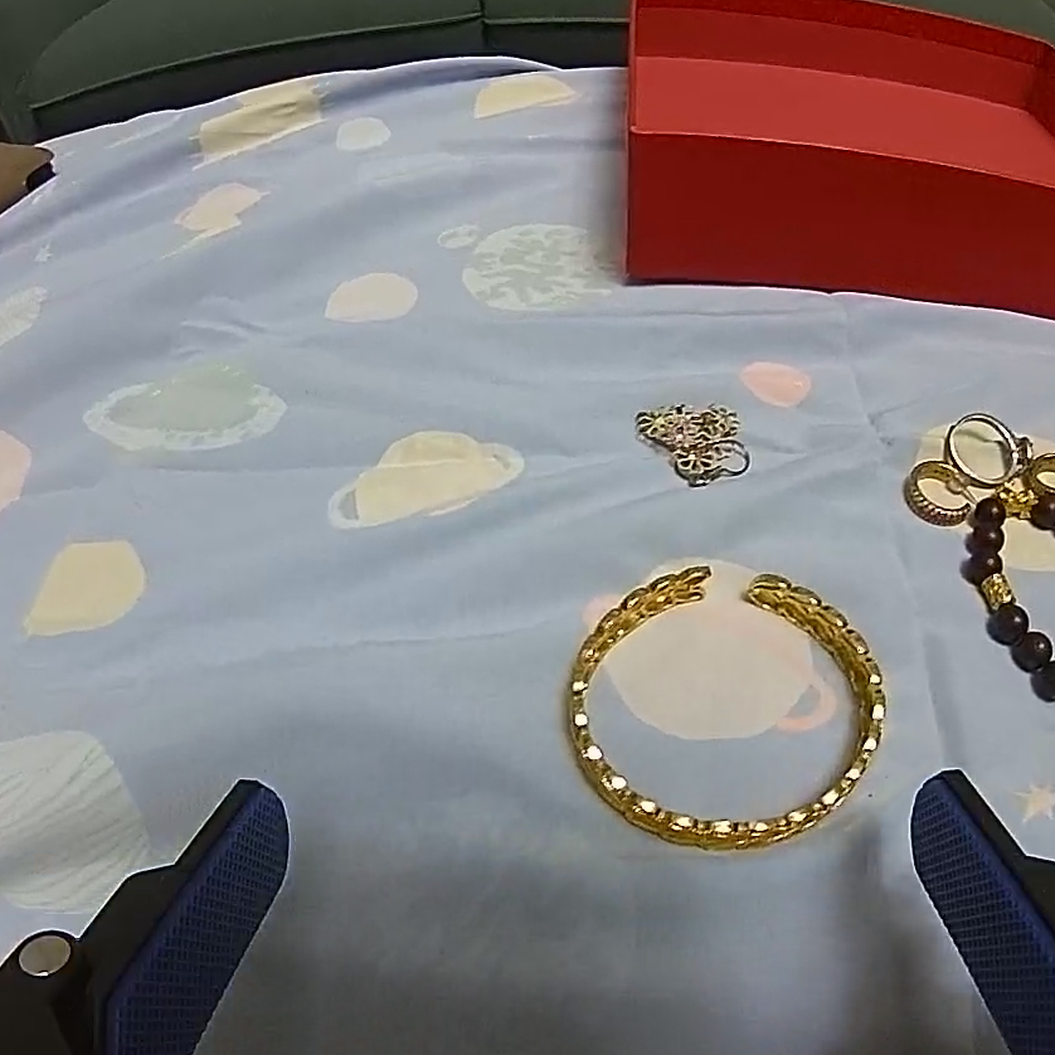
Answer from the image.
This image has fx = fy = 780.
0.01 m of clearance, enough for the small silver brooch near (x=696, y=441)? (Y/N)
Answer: N
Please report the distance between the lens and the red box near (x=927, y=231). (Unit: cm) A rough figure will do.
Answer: Somewhere near 20 cm.
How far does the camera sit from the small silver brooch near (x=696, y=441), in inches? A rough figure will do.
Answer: I'd say 7 in.
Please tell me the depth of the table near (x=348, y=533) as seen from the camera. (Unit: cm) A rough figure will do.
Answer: The table near (x=348, y=533) sits about 17 cm away.
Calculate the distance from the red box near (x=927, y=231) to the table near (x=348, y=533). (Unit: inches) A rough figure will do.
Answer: Approximately 7 in.
